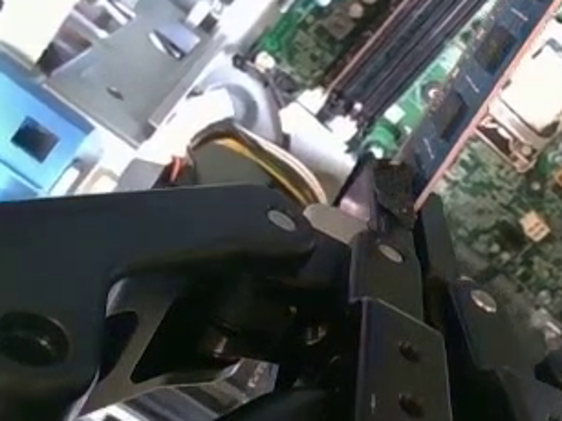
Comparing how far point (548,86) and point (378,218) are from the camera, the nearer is point (378,218).
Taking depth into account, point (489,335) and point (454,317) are 6 mm apart.
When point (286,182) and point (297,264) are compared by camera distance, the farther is point (286,182).
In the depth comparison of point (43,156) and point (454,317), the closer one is point (454,317).
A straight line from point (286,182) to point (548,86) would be 141 mm long.
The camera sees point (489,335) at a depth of 110 mm.
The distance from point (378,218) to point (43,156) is 125 mm.
